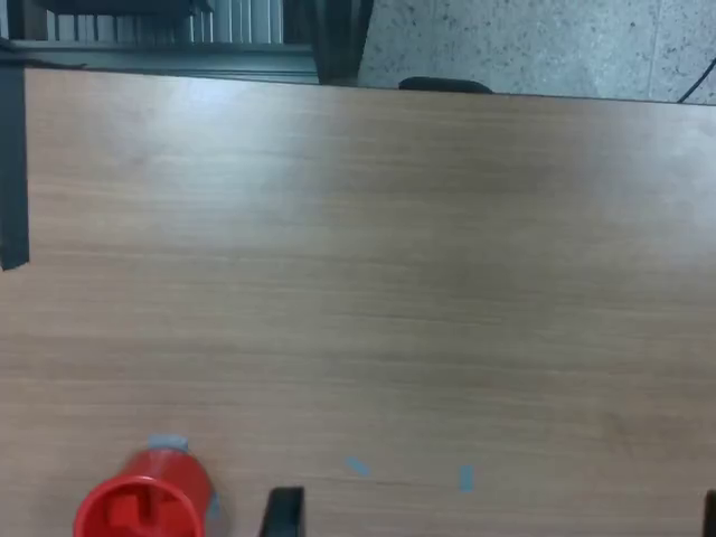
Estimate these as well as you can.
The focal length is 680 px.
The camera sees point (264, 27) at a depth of 105.4 cm.
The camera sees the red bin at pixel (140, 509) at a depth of 55.9 cm.
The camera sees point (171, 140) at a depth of 54.0 cm.
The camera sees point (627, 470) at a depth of 58.9 cm.
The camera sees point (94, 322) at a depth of 55.9 cm.
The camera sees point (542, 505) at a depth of 59.1 cm.
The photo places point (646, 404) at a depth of 58.1 cm.
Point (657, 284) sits 56.7 cm from the camera.
